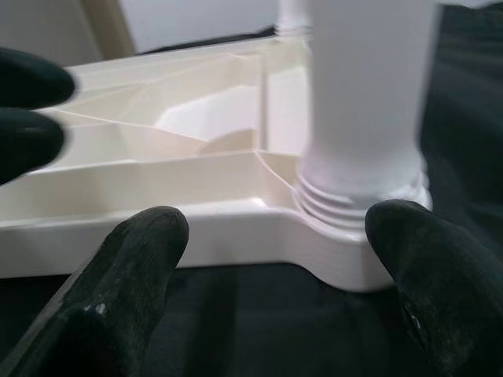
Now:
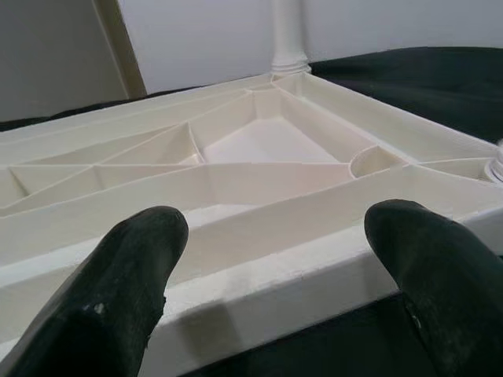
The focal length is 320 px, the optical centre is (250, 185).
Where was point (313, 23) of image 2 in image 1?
out of view
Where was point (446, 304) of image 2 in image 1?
on the gripper
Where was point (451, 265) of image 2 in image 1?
on the gripper
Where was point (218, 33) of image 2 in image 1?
out of view
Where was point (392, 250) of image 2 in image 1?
on the gripper
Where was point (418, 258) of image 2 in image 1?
on the gripper
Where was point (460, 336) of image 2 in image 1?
on the gripper
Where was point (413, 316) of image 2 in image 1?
on the gripper
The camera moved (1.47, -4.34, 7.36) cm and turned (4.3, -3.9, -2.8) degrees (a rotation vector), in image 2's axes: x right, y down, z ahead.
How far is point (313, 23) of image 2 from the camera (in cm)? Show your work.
Match in image 1: out of view, so can't triangulate
Depth: about 45.3 cm
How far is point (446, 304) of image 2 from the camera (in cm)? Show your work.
Match in image 1: it moves with the camera, so can't triangulate
Depth: about 6.7 cm
